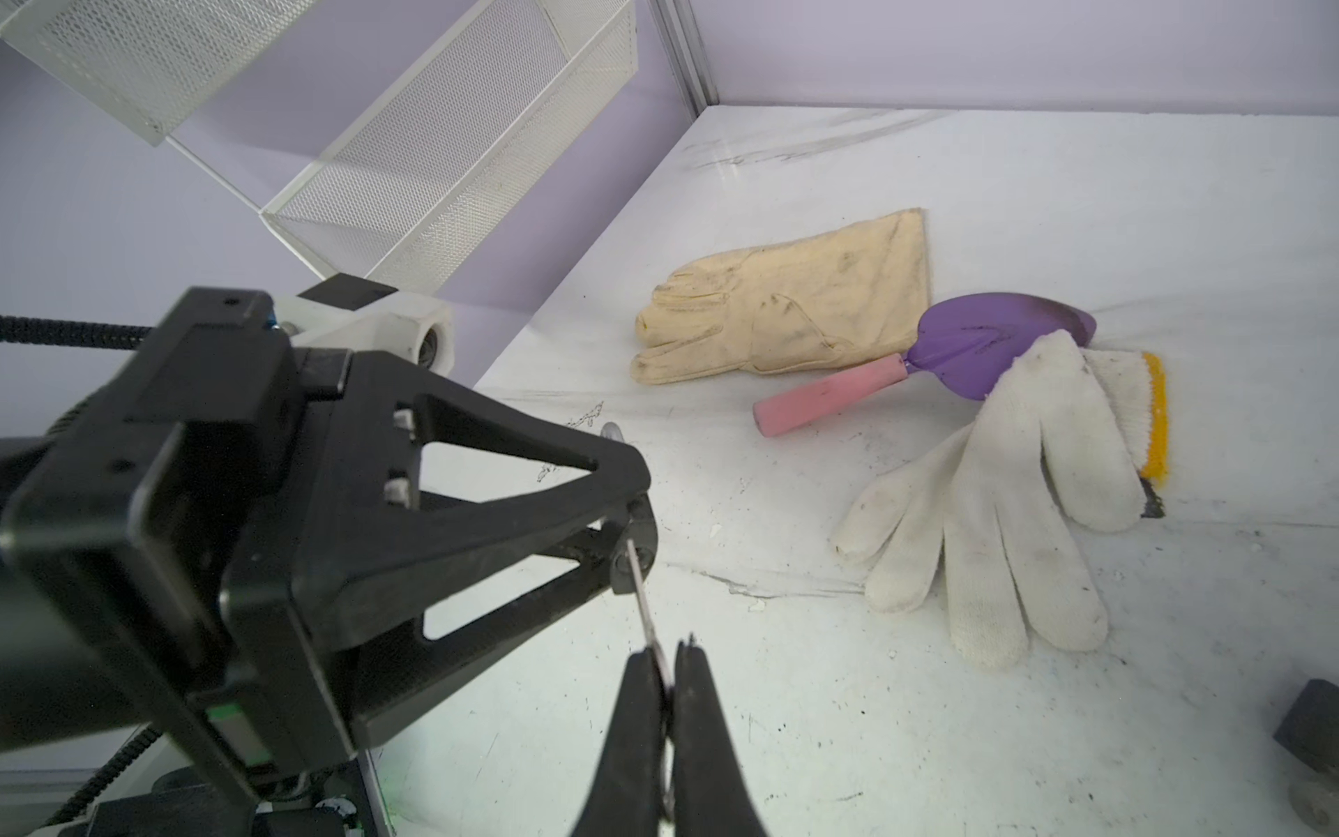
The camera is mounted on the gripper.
Viewed in portrait after an anticlockwise quarter-turn, does the white knitted glove at pixel column 1071, row 405 lie toward the bottom or top? top
From the camera's view, which side of the white knitted glove at pixel column 1071, row 405 should you push, left or right, to slide it toward the yellow glove at pixel column 825, row 300? right
Would the white knitted glove at pixel column 1071, row 405 need a longer hook than the yellow glove at pixel column 825, row 300 to pull it in to the camera? no
If a sonar at the camera pinged, whose echo would come back last, the white knitted glove at pixel column 1071, row 405 or the yellow glove at pixel column 825, row 300? the yellow glove
